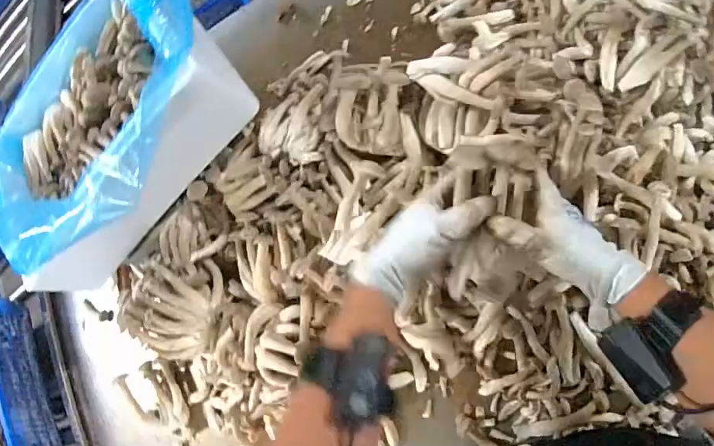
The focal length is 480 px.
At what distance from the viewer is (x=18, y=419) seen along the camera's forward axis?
29.66 inches

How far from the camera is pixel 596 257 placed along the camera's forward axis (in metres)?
0.38

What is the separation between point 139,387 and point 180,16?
58.6cm

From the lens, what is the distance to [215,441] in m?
0.70

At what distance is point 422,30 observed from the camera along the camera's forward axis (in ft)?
2.12

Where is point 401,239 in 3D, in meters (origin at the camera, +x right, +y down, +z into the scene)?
(0.039, 0.015, 0.424)

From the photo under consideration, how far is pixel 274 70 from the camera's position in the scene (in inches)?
29.14

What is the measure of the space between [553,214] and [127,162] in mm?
441

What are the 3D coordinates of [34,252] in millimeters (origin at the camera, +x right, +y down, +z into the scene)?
(-429, 27, 530)

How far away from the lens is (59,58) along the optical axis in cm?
61.0

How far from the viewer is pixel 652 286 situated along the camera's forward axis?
0.44m

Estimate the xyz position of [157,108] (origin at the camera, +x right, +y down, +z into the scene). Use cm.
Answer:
(-20.9, -12.5, 46.4)

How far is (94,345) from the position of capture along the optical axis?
0.82 metres

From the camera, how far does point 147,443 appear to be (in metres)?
0.73
